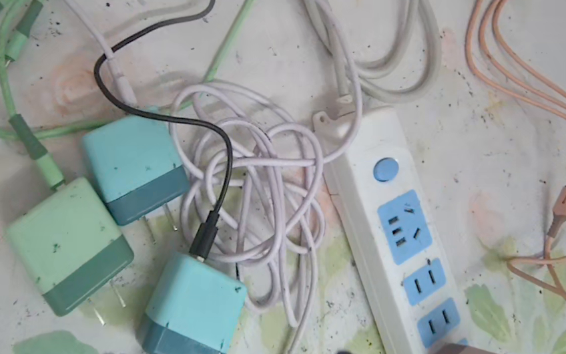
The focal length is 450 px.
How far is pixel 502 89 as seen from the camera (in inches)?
15.31

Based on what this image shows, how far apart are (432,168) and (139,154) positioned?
22.7 centimetres

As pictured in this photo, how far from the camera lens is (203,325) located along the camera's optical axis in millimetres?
222

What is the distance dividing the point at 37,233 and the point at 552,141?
16.64 inches

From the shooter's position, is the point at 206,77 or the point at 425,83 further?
the point at 425,83

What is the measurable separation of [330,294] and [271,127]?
10.4cm

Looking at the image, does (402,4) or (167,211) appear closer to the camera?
(167,211)

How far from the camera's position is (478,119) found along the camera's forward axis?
38.4cm

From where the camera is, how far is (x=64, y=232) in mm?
192

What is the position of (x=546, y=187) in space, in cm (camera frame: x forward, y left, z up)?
(41.6, -21.9, -0.5)

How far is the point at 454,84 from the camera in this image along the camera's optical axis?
0.374 meters

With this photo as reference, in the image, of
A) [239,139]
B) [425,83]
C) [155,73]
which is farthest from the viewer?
[425,83]

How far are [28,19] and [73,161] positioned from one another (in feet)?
0.231

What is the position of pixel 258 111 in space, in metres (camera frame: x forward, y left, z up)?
(0.281, 0.017, 0.039)

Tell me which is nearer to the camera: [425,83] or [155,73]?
[155,73]

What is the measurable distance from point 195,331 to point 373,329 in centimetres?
13.6

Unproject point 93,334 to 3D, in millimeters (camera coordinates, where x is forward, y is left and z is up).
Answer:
(221, 95, -72)

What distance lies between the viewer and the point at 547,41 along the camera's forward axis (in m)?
0.446

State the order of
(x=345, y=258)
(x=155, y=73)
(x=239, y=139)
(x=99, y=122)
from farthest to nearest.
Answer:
(x=345, y=258) → (x=239, y=139) → (x=155, y=73) → (x=99, y=122)

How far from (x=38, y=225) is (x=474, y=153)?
1.045 ft

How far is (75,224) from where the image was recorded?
0.640 feet

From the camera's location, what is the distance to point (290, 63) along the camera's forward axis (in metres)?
0.296

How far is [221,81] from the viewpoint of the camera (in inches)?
10.54
